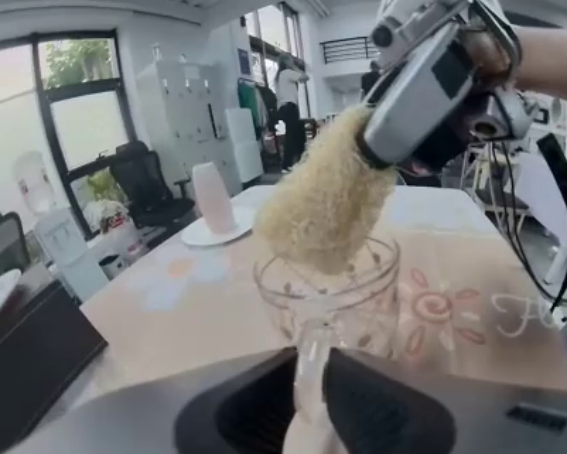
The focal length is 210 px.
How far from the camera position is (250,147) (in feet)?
9.59

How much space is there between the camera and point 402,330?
0.518 ft

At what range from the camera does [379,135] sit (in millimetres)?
90

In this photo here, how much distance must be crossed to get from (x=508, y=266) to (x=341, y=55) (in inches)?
227.90

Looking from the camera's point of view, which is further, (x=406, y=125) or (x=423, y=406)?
(x=406, y=125)

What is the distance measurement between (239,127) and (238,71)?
113.4cm

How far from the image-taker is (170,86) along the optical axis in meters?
1.83

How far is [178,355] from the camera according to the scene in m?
0.17

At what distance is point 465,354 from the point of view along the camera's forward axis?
0.12 m

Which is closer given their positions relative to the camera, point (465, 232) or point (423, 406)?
point (423, 406)

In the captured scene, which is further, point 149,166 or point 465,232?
point 149,166

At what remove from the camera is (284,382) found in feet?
0.27

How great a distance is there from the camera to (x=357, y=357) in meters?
0.09

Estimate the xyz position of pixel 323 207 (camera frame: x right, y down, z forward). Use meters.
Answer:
(0.018, -0.009, 0.094)

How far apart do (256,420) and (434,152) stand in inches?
6.01

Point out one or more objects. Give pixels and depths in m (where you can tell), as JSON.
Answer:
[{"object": "glass cup", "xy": [344, 296]}, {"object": "scrubber", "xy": [323, 205], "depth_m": 0.094}]

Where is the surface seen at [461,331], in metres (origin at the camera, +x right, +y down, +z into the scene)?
(0.157, 0.092, 0.138)

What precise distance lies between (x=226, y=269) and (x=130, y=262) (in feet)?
6.93
